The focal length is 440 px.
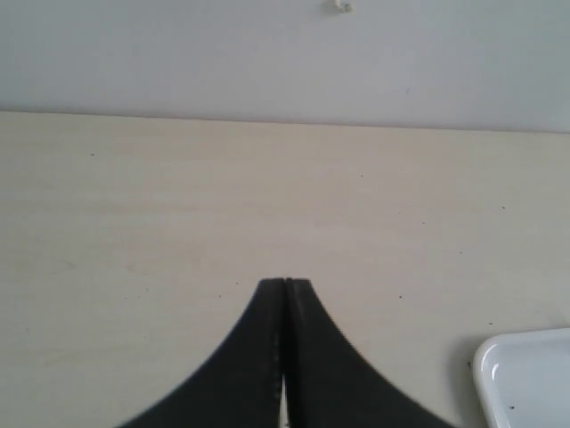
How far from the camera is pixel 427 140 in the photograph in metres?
0.443

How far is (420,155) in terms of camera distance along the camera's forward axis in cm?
43.0

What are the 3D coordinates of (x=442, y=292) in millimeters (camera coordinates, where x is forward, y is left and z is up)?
(350, -126, -78)

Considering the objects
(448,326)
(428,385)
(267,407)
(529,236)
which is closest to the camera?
(267,407)

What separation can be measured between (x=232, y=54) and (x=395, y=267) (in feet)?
0.714

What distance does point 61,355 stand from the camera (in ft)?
0.936

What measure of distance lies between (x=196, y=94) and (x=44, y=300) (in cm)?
20.3

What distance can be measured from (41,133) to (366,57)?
28.4 cm

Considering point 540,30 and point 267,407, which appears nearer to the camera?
point 267,407

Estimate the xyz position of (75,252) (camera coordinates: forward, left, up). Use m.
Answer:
(0.325, 0.153, -0.043)

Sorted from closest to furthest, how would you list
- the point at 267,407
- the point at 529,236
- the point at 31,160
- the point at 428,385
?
the point at 267,407 < the point at 428,385 < the point at 31,160 < the point at 529,236

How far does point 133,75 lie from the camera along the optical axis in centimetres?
36.8

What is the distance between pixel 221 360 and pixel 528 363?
32.8 centimetres

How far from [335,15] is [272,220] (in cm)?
16.7

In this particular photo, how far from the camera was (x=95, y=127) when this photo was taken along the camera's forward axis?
1.283 feet

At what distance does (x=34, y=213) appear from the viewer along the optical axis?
1.107 ft

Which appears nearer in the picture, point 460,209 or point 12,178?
point 12,178

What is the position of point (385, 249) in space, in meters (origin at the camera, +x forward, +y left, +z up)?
(0.365, -0.085, -0.046)

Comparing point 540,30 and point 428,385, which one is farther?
point 540,30

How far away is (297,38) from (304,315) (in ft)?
0.967

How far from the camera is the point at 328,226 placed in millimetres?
369

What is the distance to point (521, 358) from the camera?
0.327m

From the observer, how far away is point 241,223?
1.176 feet
